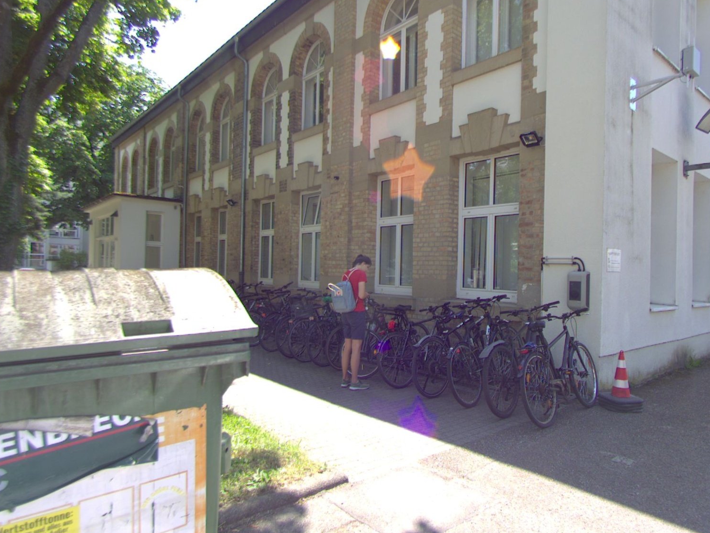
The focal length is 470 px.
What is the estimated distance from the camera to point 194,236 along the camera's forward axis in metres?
17.2

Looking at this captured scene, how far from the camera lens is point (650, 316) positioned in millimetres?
6588

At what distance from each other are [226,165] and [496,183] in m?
9.50

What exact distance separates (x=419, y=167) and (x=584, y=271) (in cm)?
350

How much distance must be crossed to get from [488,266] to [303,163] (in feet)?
17.7

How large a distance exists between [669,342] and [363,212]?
5639 millimetres

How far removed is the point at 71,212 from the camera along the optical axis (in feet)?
96.7

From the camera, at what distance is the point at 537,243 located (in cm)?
644

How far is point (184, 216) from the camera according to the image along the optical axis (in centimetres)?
1716

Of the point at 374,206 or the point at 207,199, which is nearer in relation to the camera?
the point at 374,206

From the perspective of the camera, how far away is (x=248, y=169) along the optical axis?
44.1 ft

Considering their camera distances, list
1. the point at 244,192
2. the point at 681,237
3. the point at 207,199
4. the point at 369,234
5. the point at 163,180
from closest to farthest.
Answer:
the point at 681,237 → the point at 369,234 → the point at 244,192 → the point at 207,199 → the point at 163,180

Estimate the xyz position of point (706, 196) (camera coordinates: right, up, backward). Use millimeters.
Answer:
(6678, 1275, -8682)

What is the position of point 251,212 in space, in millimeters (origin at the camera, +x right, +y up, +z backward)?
(-2862, 1438, -13245)

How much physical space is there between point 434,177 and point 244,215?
7119 millimetres

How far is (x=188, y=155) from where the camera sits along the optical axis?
17182mm

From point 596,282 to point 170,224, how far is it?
1512 cm

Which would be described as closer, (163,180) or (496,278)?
(496,278)

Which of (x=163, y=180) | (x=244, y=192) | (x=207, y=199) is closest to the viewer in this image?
(x=244, y=192)

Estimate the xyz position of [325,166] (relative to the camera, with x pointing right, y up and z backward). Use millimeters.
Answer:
(-642, 2108, -10458)

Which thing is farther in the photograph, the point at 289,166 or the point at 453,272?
the point at 289,166

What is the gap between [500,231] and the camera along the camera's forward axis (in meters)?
7.78

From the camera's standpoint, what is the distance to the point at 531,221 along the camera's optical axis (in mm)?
6540
